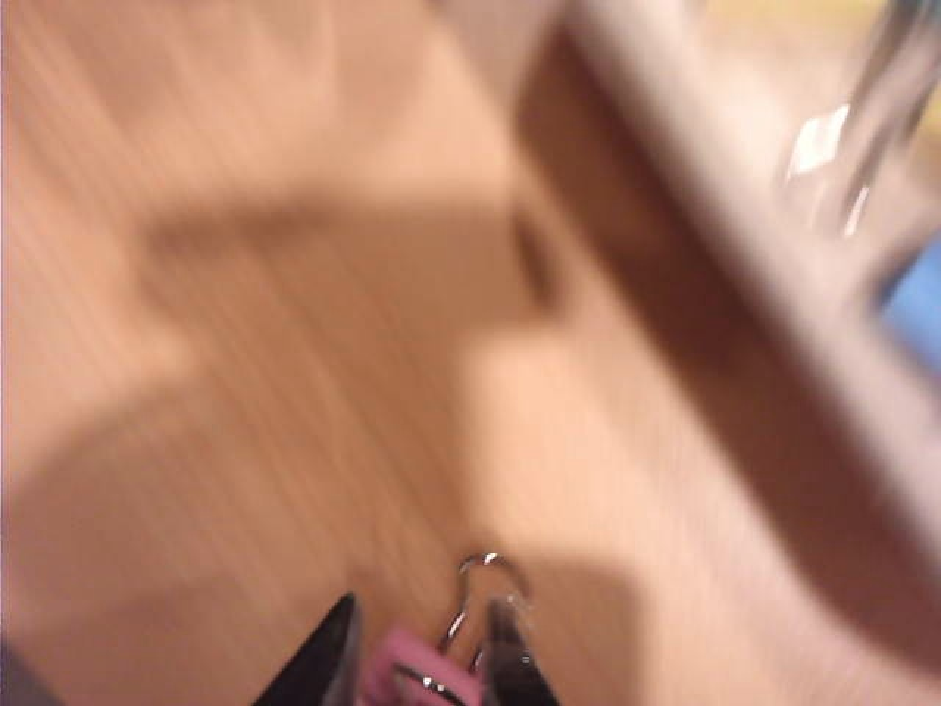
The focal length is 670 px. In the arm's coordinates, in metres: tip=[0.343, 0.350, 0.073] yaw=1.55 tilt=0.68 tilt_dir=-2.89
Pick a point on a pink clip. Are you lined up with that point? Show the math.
Pink clip: pixel (405, 683)
Spot straight below the gripper: (465, 568)
Offset right in the picture ≈ -0.011 m
Offset up in the picture ≈ -0.021 m
Picture right, in the arm's axes = (cos(yaw), sin(yaw)) = (cos(1.55), sin(1.55)) = (0.021, 1.000)
Picture up, in the arm's axes = (-sin(yaw), cos(yaw)) = (-1.000, 0.021)
Move = offset right · picture right + offset up · picture up = -0.011 · (0.021, 1.000) + (-0.021) · (-1.000, 0.021) = (0.021, -0.011) m
Goal = tip + move = (0.343, 0.350) + (0.021, -0.011) = (0.364, 0.339) m
Length of the move = √(0.021² + (-0.011)²) = 0.024 m
Lined up (within 0.02 m)? 0.024 ≥ 0.02, so no
